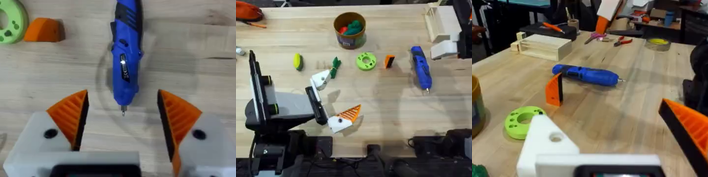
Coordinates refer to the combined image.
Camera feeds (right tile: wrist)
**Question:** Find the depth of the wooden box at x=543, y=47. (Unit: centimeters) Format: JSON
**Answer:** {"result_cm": 68.0}

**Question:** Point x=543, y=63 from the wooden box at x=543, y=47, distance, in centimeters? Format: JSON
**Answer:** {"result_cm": 7.1}

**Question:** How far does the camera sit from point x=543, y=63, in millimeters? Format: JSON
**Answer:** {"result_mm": 653}

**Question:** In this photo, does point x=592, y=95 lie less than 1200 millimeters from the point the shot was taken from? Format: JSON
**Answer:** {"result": true}

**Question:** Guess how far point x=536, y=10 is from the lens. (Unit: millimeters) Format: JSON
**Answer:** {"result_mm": 1789}

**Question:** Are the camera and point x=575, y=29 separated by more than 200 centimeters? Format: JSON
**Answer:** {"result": false}

